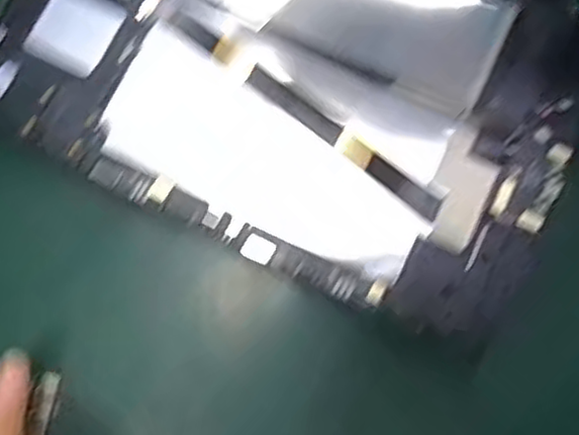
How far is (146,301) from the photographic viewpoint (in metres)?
0.34

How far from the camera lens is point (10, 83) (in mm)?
300

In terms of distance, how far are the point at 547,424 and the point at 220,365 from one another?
0.14m

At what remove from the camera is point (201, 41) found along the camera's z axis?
303mm

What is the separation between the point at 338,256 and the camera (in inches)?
11.47

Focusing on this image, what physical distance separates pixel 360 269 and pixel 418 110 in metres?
0.07

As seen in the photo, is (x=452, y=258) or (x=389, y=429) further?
(x=389, y=429)

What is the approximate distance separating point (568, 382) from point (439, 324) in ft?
0.24

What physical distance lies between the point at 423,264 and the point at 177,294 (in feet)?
0.38

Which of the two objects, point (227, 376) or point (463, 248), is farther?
point (227, 376)

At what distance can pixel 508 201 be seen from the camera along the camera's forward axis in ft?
0.96

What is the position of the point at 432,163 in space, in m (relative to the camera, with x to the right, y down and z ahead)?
(0.060, -0.023, 0.296)

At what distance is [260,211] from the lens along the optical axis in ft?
0.97

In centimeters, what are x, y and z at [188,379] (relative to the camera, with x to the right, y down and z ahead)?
(-4.5, 7.2, 33.4)

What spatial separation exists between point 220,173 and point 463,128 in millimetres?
103

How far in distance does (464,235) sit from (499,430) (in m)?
0.09

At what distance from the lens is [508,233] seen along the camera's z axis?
292 mm

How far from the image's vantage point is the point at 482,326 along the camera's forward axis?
28.8cm

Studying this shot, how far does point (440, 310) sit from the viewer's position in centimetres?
28.8

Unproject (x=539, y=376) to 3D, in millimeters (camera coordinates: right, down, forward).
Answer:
(107, 68, 315)

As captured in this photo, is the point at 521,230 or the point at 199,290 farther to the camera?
the point at 199,290
